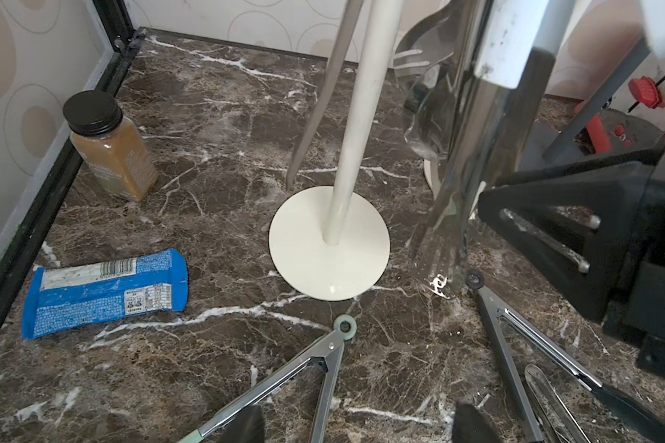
Input: If the image is read out row by row starting from the top, is the spice jar reached before the blue packet at column 110, row 290?
Output: Yes
Input: Picture a shutter sliding down over the image from the top. Which gets covered first: the blue packet at column 110, row 290 or the spice jar?
Output: The spice jar
Input: If a hand at the photo's centre reaches for the spice jar, does it go right or left?
Output: Left
